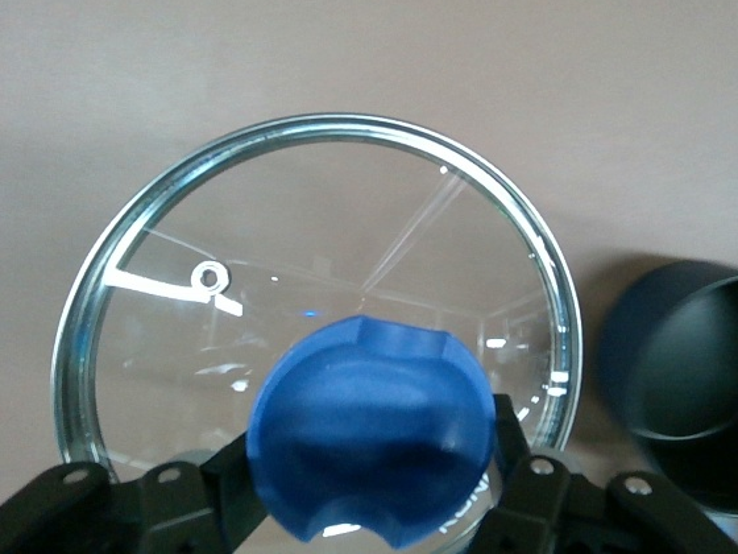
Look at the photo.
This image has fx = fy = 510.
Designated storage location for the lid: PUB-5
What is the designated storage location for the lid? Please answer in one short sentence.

The designated storage location for the lid is PUB-5.

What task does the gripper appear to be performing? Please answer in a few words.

Handling a glass lid by its knob.

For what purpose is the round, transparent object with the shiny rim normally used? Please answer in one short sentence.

It is normally used to cover a pot or pan during cooking.

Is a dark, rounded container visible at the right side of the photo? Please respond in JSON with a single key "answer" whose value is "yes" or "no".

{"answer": "yes"}

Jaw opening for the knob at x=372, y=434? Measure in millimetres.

60

